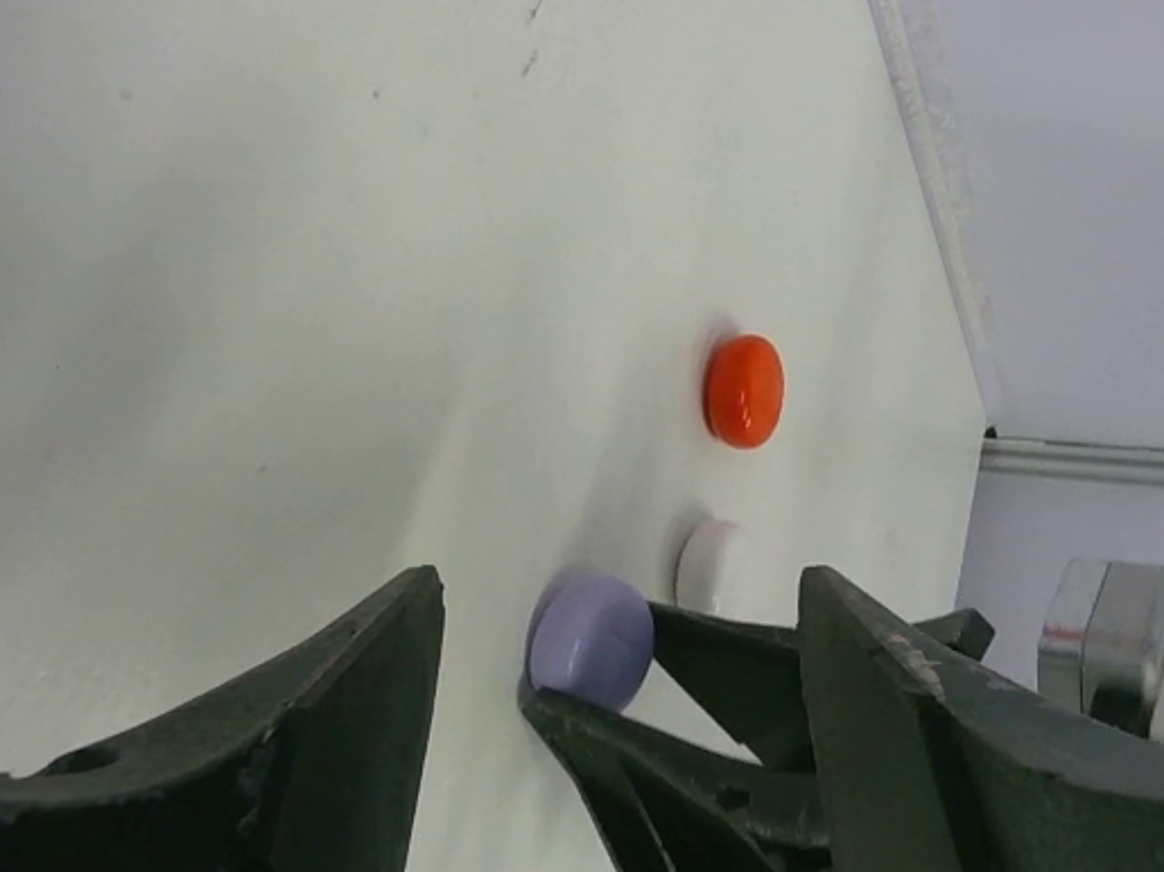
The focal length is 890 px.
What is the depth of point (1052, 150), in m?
0.572
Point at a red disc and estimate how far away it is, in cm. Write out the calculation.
Pixel: (744, 367)
Endpoints: (743, 335), (743, 448)
Span in pixels = 448 - 335 = 113 px
Physical span: about 4.8 cm
Distance = focal length * physical span / span in pixels = 890 * 4.8 / 113 = 37.8 cm
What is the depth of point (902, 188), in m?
0.597
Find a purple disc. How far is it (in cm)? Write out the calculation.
Pixel: (588, 651)
Endpoints: (578, 697), (611, 577)
Span in pixels = sqrt((611 - 578)^2 + (697 - 577)^2) = 124 px
Physical span: about 4.1 cm
Distance = focal length * physical span / span in pixels = 890 * 4.1 / 124 = 29.4 cm
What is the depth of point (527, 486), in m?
0.275
